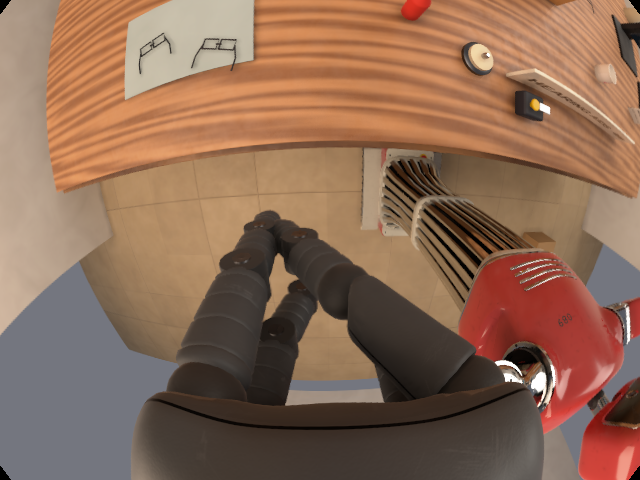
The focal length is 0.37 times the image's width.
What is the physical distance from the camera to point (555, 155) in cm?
50.6

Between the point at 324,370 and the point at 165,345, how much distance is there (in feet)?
6.516

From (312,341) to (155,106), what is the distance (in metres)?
2.126

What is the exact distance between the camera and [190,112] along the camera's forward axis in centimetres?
51.3

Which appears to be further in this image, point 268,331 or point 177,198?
point 177,198

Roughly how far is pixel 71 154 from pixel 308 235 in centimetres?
115.3

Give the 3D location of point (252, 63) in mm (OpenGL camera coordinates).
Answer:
(-170, 445, -462)

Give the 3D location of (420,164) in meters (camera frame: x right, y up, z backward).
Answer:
(0.518, 0.389, -1.098)

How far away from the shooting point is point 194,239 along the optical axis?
164.0cm

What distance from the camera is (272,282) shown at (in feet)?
5.867

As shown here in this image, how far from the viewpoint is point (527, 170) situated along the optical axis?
1.310 m

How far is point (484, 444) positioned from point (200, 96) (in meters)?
0.719

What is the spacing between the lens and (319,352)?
2.161m

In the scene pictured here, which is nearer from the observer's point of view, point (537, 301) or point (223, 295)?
point (223, 295)

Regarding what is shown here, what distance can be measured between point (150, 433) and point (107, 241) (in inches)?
104.98

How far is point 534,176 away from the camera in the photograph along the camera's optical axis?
4.341 feet

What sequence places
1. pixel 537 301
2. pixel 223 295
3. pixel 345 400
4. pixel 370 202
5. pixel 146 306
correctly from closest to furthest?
pixel 223 295
pixel 537 301
pixel 370 202
pixel 146 306
pixel 345 400

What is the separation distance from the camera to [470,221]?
1.880 feet

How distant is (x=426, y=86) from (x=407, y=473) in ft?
2.226

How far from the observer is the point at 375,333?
0.175 feet

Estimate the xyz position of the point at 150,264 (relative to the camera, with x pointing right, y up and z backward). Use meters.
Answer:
(-1.551, -0.224, -1.765)

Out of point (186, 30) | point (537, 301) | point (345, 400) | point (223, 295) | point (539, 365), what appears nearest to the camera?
point (223, 295)
